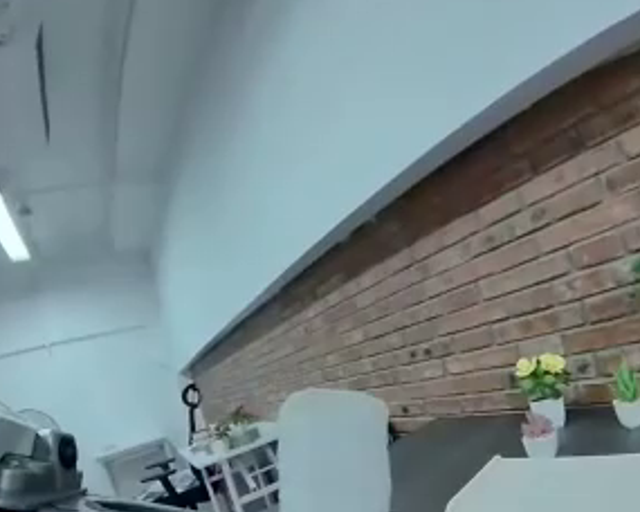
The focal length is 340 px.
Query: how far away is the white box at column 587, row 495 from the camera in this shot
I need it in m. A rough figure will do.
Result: Approximately 0.2 m.
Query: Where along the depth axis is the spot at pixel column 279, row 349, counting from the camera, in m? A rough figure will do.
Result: The camera is 1.7 m from the spot at pixel column 279, row 349.
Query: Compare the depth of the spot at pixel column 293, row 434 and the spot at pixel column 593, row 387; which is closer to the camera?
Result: Pretty sure it's the spot at pixel column 293, row 434.
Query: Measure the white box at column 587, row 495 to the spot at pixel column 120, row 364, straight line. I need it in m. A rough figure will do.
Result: Roughly 3.9 m.
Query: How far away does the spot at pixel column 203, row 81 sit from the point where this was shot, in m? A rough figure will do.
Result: Looks like 2.0 m.
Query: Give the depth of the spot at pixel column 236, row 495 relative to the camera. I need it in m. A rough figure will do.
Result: 1.2 m, roughly.
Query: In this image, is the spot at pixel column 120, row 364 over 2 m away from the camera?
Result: Yes.
